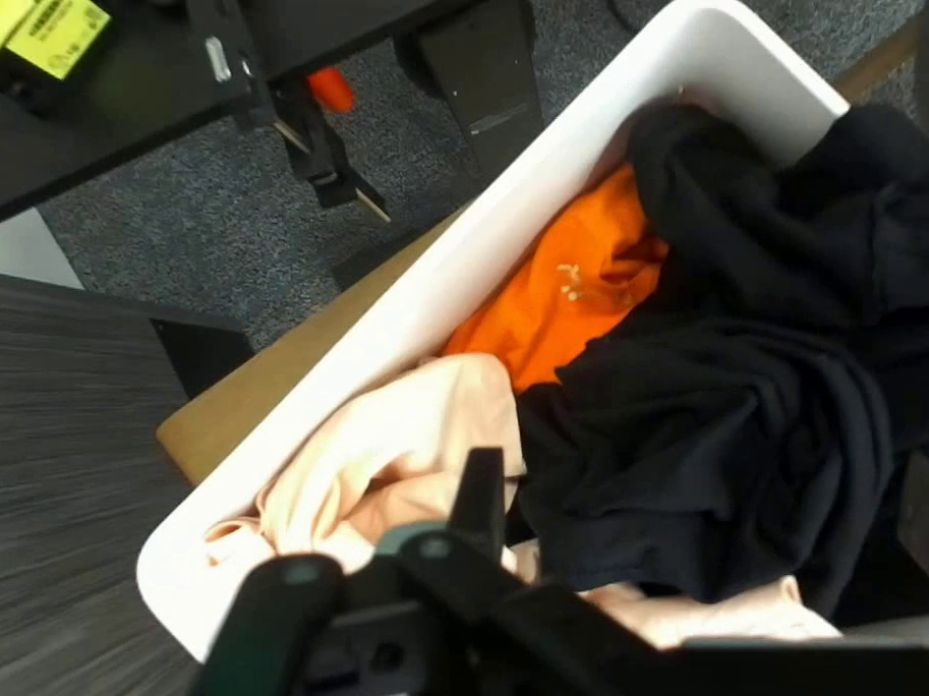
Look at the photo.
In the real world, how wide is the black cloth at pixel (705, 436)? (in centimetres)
Approx. 12.3 cm
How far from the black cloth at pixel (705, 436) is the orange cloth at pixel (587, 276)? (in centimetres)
Approx. 16.7 cm
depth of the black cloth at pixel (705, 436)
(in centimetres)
Approx. 30.0 cm
